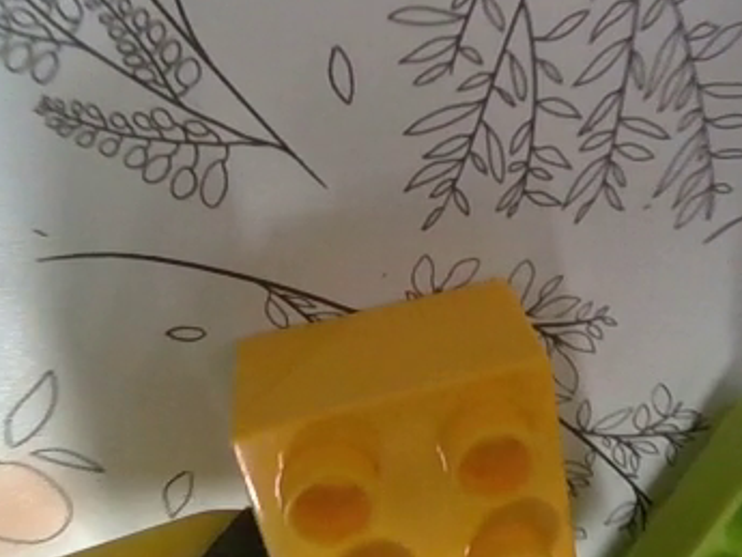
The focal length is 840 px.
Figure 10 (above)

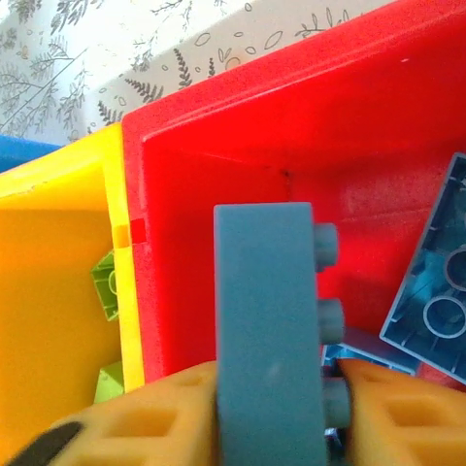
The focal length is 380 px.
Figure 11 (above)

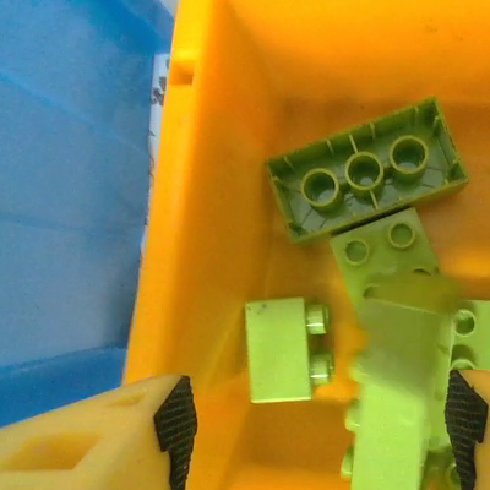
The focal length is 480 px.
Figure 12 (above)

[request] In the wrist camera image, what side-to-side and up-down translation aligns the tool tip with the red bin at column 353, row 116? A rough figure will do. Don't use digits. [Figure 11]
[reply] Right: two centimetres, up: six centimetres.
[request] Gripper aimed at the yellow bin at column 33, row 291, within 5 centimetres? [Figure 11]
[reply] No.
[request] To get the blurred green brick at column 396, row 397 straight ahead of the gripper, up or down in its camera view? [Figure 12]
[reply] Down.
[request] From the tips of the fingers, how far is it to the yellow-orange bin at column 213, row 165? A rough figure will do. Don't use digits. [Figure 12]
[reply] Seven centimetres.
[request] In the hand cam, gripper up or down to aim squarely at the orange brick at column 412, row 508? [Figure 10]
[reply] Up.
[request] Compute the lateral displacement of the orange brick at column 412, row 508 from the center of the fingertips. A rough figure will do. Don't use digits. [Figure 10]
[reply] Left: one centimetre.
